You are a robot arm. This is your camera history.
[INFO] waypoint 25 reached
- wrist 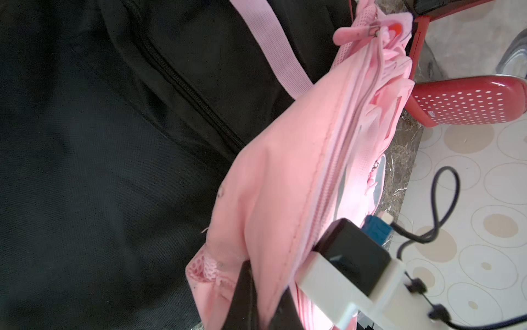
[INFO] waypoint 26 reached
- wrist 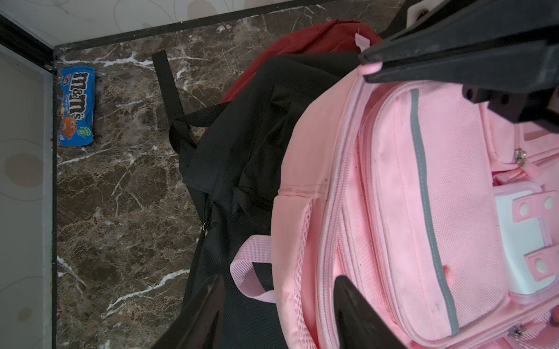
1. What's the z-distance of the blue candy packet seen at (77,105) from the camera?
About 12.9 in.
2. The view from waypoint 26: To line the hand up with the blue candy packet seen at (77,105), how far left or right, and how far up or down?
13.2 in to the left and 1.4 in up in the tool frame.
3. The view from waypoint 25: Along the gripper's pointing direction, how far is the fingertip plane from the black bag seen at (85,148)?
I'd say 2.3 in.
